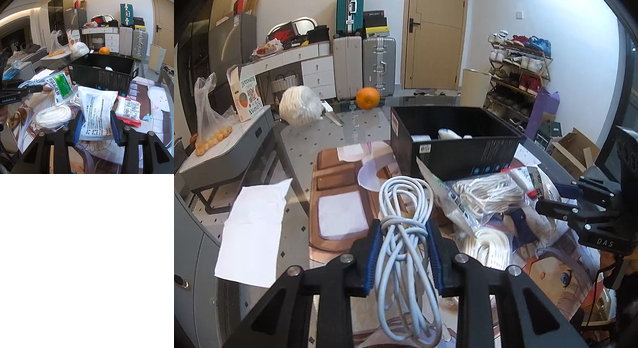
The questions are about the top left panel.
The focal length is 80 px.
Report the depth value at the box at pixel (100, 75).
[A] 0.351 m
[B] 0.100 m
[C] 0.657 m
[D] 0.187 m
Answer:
D
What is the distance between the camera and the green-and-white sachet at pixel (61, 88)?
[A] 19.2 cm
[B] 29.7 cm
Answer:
A
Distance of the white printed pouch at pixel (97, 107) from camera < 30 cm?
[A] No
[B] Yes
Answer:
B
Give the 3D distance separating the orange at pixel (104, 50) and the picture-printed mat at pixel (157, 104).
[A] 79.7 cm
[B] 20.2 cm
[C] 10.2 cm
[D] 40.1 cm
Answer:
D
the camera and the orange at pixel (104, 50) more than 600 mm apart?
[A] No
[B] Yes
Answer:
A
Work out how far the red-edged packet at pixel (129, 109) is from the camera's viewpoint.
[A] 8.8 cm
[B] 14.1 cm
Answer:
B
